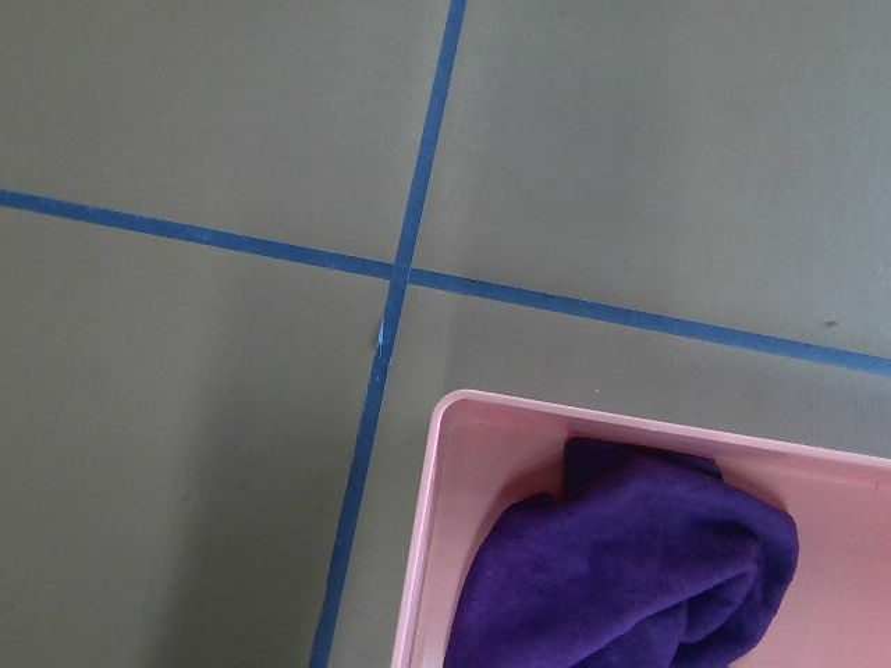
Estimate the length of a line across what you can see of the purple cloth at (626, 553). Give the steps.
Real size ≈ 17.8 cm
Opposite edges: (476, 553), (797, 553)
Size in pixels = 797 - 476 = 321 px
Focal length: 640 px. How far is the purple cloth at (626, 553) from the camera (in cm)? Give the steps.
Depth = focal length × real size / size in pixels = 640 × 17.8 / 321 = 35.5 cm
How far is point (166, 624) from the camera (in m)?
0.363
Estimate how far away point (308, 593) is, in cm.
36.7
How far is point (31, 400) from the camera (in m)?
0.378
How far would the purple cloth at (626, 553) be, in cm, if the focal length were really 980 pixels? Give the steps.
Depth = focal length × real size / size in pixels = 980 × 17.8 / 321 = 54.3 cm
